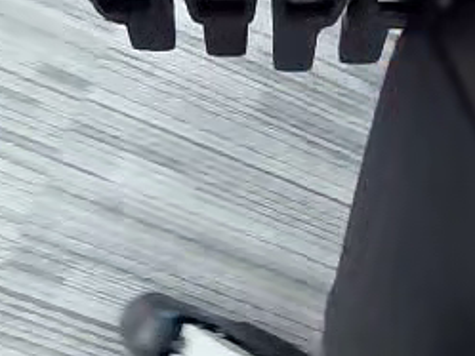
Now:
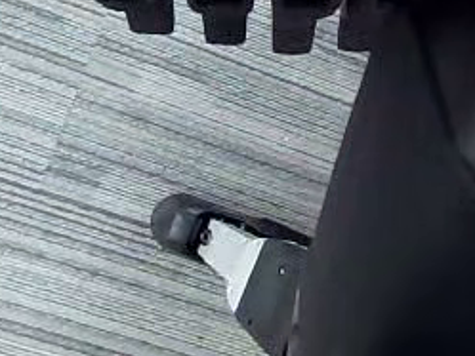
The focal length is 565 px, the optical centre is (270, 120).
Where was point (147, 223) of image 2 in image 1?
[116, 326]
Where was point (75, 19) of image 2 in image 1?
[49, 103]
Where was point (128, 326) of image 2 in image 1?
out of view
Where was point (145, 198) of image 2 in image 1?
[115, 298]
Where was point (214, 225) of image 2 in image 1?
[189, 331]
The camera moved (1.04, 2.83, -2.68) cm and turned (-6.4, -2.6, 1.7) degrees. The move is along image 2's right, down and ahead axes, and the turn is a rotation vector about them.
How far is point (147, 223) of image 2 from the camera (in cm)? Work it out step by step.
Match in image 1: (116, 326)
Lens distortion: small
With the camera's turn undone = (116, 326) rotated by (6.4, 2.6, -1.7) degrees = (153, 259)
Shift in y = 259 - 223 = 36 px
Pixels from centre = 259 - 120 = 139 px
Depth = (focal length * move down - pixels from centre * move ahead) / shift = (565 * 2.83 - 139 * (-2.68)) / 36 = (1598.95 - (-372.52)) / 36 = 1971.47 / 36 = 54.8 cm
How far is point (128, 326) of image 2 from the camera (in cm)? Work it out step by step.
Match in image 1: out of view, so can't triangulate
Estimated depth: about 54.5 cm
